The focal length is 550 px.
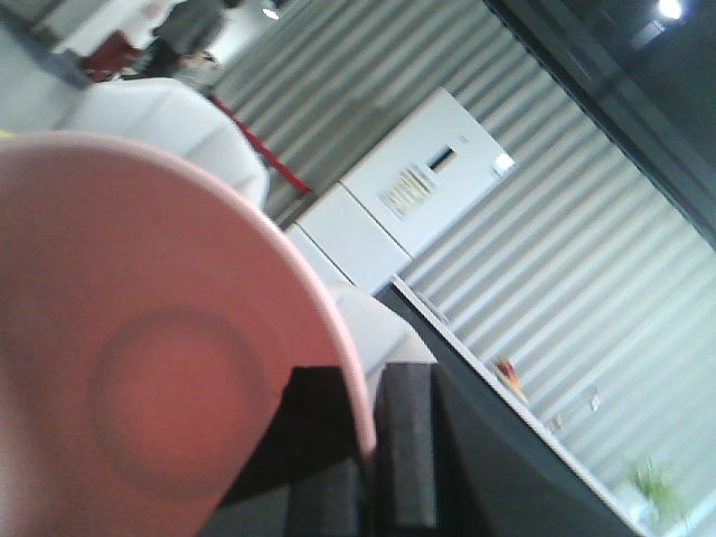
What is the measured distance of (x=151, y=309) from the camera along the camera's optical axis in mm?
156

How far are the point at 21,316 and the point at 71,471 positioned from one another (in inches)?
1.81

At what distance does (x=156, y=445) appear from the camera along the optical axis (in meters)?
0.158

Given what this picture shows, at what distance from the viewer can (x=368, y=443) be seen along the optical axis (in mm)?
91

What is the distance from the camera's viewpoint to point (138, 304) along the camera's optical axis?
0.155 m

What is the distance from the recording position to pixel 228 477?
0.507 feet

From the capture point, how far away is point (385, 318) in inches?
41.95

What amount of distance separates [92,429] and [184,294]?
4.9 centimetres

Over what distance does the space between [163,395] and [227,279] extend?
0.042 metres

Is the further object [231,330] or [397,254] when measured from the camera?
[397,254]

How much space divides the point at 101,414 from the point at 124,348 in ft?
0.067

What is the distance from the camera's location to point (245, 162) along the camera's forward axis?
1.433 meters

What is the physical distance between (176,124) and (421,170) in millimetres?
1820

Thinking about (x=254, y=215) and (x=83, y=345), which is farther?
(x=83, y=345)

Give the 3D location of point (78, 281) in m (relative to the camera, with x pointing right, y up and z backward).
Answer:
(-0.074, -0.007, -0.148)

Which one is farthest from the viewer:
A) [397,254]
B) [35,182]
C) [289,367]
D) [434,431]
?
[397,254]

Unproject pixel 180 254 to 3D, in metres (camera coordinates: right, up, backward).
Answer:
(-0.045, 0.000, -0.144)

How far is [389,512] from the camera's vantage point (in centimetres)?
7.7

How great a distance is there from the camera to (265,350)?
0.151m

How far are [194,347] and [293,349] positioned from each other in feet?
0.109

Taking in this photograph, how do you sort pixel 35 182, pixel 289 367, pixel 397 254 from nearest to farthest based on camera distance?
pixel 35 182, pixel 289 367, pixel 397 254

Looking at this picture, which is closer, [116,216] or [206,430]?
[116,216]

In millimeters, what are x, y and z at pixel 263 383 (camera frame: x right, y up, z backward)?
(-26, -36, -155)
